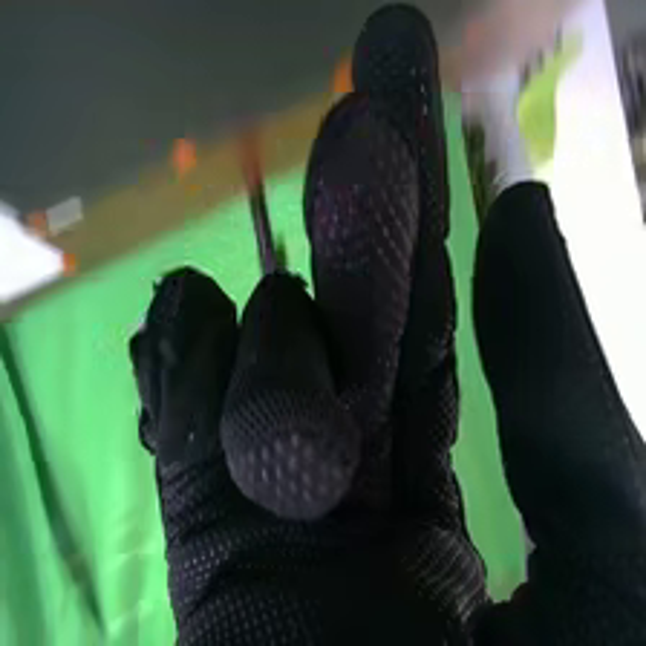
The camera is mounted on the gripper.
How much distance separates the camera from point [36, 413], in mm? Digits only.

1026

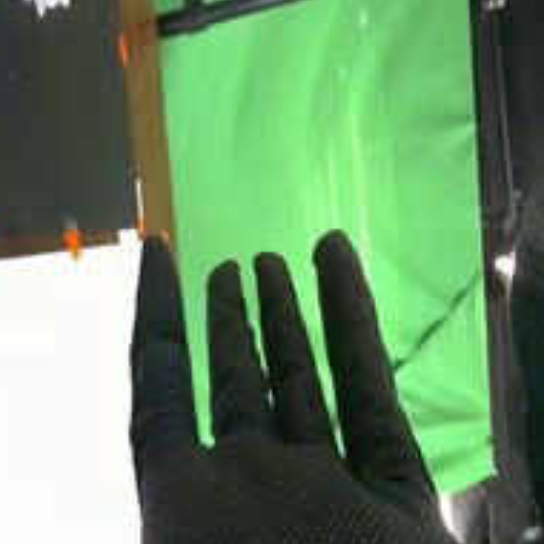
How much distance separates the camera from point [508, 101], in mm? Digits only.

2438

